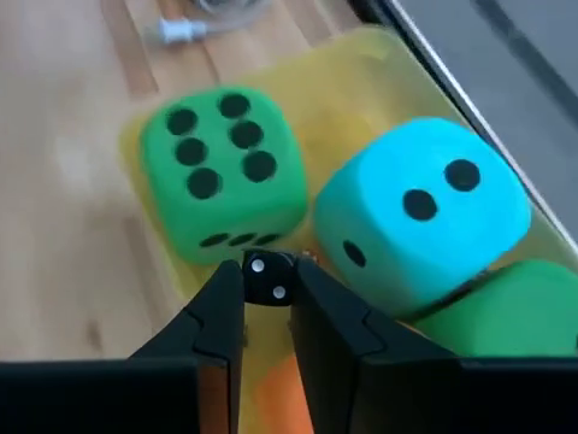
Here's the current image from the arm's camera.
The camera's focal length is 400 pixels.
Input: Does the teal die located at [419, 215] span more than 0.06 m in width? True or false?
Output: true
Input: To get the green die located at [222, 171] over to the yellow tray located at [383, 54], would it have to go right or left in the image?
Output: right
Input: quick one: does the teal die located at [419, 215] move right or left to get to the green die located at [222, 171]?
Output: left
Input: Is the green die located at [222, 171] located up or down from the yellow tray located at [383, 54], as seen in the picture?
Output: down
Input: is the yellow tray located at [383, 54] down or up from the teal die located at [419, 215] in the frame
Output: up
